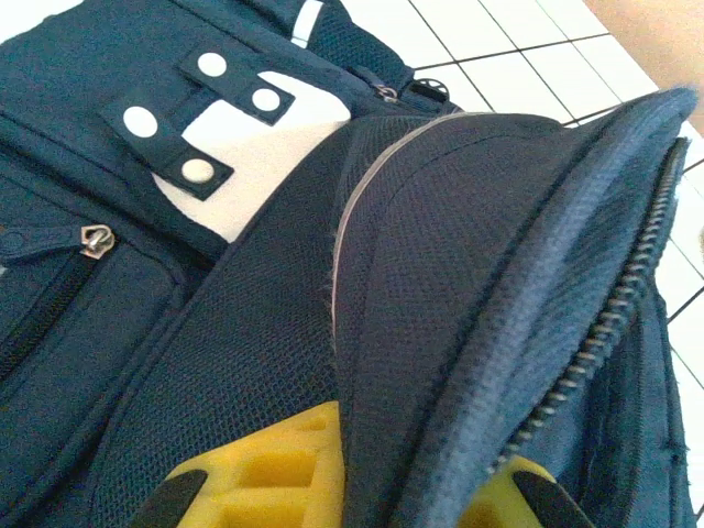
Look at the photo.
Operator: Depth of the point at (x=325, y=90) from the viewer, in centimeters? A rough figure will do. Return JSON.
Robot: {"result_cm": 24}
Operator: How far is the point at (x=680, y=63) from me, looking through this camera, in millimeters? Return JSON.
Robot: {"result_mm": 549}
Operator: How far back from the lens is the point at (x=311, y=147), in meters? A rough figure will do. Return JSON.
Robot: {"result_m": 0.22}
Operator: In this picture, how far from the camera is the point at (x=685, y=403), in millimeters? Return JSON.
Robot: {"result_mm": 326}
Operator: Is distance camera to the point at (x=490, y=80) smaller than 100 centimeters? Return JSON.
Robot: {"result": true}
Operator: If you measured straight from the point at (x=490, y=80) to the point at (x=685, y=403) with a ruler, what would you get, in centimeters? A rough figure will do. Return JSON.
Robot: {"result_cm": 32}
